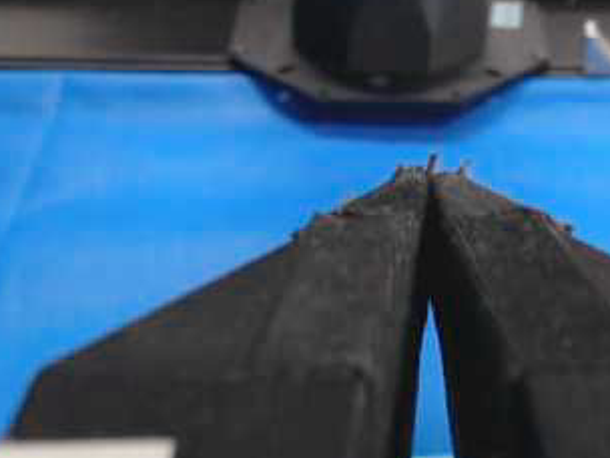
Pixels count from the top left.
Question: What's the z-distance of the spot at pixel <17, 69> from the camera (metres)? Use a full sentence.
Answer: Along the camera's viewing axis, the spot at pixel <17, 69> is 0.860 m out.

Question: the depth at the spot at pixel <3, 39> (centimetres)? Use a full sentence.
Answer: The camera is separated from the spot at pixel <3, 39> by 90.6 cm.

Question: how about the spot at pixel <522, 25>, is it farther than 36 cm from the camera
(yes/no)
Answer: yes

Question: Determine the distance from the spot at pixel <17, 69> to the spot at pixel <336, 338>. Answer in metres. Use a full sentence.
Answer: The spot at pixel <336, 338> lies at a distance from the spot at pixel <17, 69> of about 0.803 m.

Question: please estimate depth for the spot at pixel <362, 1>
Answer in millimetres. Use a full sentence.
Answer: The distance from the camera to the spot at pixel <362, 1> is 776 mm.

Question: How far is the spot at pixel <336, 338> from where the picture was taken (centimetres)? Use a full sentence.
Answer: Relative to the camera, the spot at pixel <336, 338> sits at a depth of 8.9 cm.

